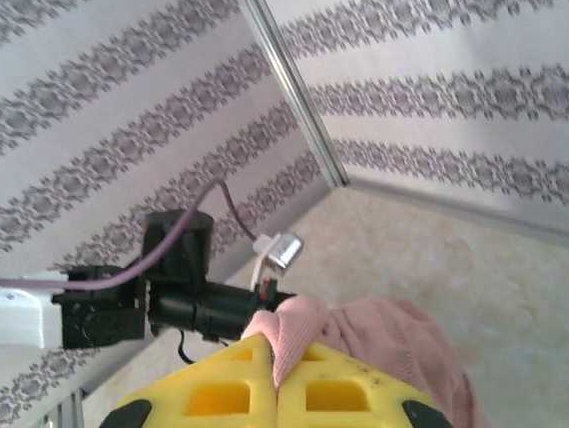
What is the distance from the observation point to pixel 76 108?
0.666 m

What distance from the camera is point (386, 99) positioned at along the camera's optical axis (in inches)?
26.79

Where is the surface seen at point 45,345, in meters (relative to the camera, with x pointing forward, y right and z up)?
(0.352, -0.218, -0.120)

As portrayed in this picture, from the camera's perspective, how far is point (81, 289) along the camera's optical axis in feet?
1.182

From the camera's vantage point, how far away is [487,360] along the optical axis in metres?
0.459

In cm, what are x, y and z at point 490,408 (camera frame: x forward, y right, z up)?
(41.9, 21.8, -20.6)

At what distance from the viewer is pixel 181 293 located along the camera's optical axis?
1.313ft

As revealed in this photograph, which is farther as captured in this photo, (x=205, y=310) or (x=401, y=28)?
(x=401, y=28)

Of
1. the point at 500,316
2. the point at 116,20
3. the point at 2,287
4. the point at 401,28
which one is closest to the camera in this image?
the point at 2,287

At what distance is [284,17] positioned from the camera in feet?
2.451

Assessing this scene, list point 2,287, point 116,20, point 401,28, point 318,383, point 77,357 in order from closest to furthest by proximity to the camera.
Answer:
point 318,383 < point 2,287 < point 401,28 < point 116,20 < point 77,357

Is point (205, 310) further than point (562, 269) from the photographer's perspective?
No

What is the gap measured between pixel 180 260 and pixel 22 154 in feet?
1.479

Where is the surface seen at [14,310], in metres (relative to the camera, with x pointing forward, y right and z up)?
(0.339, -0.238, -0.085)

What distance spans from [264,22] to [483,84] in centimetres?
45.4

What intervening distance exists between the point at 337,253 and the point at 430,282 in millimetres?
197

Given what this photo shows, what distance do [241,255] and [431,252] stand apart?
422 mm

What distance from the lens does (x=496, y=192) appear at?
0.619 meters

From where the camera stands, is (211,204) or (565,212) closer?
(565,212)

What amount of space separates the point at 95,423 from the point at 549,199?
81.2cm

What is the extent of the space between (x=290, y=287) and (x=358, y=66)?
16.20 inches

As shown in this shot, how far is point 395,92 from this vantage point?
2.143 feet

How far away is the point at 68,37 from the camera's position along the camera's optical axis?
636mm
